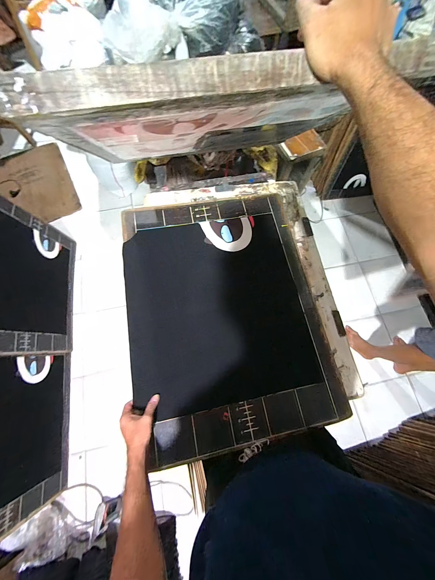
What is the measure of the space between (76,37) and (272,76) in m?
1.652

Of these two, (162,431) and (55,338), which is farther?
(55,338)

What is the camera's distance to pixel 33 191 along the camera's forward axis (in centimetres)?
170.0

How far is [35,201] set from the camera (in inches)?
65.51

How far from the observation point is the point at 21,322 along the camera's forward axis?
1080 millimetres

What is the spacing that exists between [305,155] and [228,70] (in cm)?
110.7

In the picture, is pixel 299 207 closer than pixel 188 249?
No

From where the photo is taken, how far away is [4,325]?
3.293ft

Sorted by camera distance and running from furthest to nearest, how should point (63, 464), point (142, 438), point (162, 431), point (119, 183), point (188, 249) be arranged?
point (119, 183) > point (63, 464) > point (188, 249) > point (162, 431) > point (142, 438)

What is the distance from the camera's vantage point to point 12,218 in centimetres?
113.6

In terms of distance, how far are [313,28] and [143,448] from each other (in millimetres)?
748

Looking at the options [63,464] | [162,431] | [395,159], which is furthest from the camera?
[63,464]

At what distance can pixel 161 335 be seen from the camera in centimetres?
65.1

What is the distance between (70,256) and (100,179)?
2.089 feet

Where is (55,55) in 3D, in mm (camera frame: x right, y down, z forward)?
(-824, -1193, 1063)

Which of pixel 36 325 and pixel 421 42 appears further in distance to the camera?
pixel 36 325

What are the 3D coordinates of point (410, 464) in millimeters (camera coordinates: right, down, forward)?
(932, 845, 1011)

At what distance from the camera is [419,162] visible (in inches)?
7.57

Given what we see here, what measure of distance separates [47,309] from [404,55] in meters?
1.646

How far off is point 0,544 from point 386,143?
195.9 centimetres

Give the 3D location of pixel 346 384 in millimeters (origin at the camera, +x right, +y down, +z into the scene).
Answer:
(387, 285, 628)

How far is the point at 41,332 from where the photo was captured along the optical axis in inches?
46.35

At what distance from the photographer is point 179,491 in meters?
1.192
